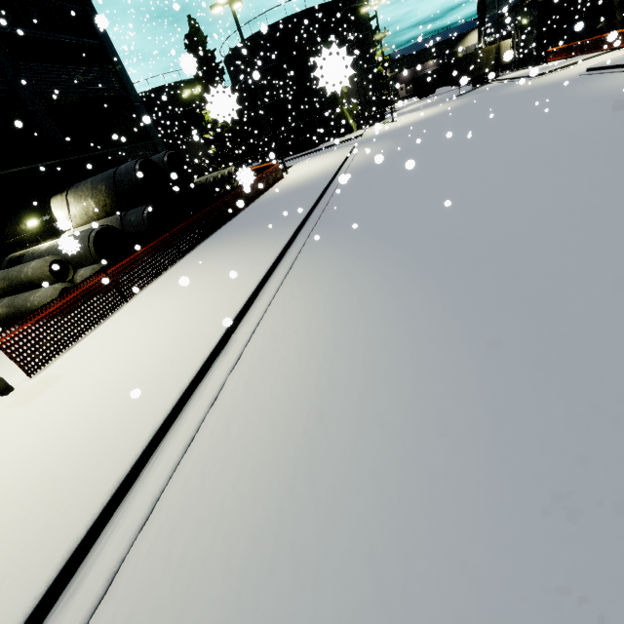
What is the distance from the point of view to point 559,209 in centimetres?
603

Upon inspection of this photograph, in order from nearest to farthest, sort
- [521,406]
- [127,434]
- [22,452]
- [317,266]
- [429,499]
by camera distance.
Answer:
[429,499]
[521,406]
[127,434]
[22,452]
[317,266]

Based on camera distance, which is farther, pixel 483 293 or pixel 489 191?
pixel 489 191

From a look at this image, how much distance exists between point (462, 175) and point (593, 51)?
32.0 metres

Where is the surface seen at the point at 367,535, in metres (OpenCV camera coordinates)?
(0.44, 1.78, 2.48)

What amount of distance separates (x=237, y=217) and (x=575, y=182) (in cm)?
1205

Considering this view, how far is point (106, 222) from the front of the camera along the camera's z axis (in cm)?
1421

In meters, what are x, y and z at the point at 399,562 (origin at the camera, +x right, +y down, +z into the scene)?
(0.64, 1.82, 2.28)

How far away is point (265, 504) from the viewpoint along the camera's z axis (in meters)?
2.95

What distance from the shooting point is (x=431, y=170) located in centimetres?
1170

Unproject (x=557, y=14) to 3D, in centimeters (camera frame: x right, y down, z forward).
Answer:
(2677, -3252, 3406)

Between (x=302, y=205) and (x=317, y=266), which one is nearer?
(x=317, y=266)

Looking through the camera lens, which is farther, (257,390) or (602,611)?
(257,390)

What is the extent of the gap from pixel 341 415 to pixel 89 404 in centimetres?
408

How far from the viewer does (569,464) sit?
246 cm

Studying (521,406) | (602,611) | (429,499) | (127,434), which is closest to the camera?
(602,611)

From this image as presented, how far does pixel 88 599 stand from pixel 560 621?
352 cm

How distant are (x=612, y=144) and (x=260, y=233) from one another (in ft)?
32.7

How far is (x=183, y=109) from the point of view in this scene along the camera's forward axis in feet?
136

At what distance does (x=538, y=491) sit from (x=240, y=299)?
537cm

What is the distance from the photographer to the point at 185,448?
3.79 meters

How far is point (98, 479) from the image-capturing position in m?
3.46

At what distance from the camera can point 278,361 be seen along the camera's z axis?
15.6ft
